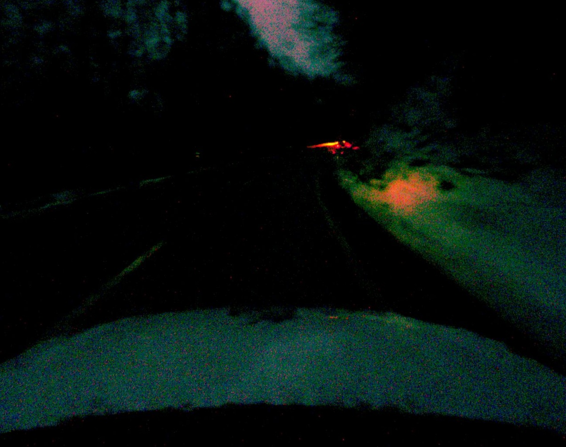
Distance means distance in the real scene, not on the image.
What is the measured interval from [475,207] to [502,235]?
200cm

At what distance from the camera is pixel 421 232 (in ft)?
23.1

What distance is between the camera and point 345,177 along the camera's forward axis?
16.7 m

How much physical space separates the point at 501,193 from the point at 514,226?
2.29m

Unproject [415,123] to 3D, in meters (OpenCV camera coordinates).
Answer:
(3.68, -2.77, 11.87)

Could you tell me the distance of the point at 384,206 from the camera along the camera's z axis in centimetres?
979

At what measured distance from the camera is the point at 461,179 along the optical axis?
989 cm

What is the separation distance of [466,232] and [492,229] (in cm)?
38

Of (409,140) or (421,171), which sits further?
(409,140)

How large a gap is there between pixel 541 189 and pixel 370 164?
219 inches

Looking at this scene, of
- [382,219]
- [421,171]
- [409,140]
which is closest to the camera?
[382,219]

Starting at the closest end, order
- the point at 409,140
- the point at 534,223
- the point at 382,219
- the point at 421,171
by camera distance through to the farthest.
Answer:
the point at 534,223
the point at 382,219
the point at 421,171
the point at 409,140

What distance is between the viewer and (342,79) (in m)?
31.0

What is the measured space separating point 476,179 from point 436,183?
0.82 m

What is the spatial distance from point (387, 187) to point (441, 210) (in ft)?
7.25

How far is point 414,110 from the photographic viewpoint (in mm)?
12468

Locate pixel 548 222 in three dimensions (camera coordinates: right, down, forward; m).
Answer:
(3.78, -0.06, 6.48)

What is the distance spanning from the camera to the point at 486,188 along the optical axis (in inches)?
365

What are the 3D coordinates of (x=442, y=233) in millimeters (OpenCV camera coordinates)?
(2496, 103, 7062)

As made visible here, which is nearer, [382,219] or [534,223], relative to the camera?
[534,223]

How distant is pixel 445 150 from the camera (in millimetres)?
9717

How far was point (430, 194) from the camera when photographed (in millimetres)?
9829
